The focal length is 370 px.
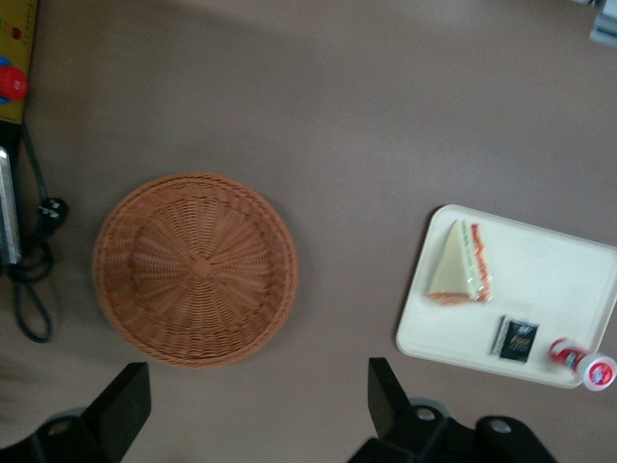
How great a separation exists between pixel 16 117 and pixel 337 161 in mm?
461

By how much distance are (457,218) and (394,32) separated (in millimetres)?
311

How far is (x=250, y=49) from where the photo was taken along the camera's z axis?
0.559 meters

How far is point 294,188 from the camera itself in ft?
1.952

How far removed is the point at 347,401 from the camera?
0.661 metres

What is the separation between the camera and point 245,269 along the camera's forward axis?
1.957ft

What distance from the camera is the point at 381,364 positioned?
139mm

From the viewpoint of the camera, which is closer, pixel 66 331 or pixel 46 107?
pixel 46 107

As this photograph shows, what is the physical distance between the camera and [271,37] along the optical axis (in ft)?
1.835

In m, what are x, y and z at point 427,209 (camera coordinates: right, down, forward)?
(0.192, -0.045, 0.619)

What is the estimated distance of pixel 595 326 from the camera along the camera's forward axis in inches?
26.56

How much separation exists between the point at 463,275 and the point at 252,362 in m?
0.379

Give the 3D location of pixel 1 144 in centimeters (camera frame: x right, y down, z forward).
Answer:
(-42.6, -12.7, 51.3)

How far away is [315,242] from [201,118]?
10.28 inches

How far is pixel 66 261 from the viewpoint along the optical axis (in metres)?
0.584

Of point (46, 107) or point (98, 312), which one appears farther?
point (98, 312)
